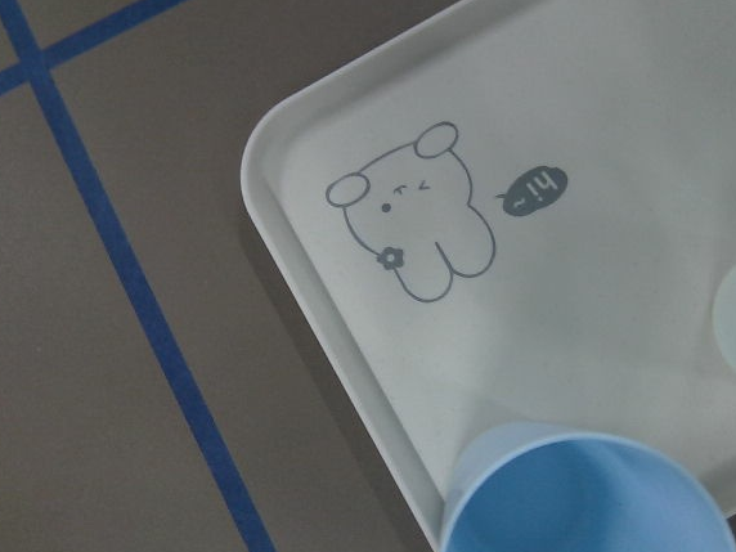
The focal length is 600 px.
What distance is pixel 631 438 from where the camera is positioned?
231 mm

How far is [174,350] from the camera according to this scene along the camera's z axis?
0.798ft

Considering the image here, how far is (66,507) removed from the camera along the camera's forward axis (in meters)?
0.240

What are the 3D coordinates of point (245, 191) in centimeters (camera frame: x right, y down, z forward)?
(-4.8, -3.3, 23.6)

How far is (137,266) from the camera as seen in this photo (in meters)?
0.247

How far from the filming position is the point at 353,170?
245mm

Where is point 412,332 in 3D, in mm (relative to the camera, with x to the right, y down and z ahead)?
(18, 23, 238)

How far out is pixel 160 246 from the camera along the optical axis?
9.75 inches

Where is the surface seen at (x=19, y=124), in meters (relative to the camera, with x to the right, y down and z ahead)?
(-0.147, -0.064, 0.255)

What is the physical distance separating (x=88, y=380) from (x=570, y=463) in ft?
0.639

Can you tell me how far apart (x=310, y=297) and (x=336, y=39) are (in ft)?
0.359

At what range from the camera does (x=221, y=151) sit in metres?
0.250

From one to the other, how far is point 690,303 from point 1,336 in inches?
10.97

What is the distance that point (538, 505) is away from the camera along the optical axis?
0.751 feet

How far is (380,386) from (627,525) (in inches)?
4.04

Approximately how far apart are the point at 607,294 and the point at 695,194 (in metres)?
0.053

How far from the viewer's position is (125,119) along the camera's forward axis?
25.3 cm

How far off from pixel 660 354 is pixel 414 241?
0.348 ft
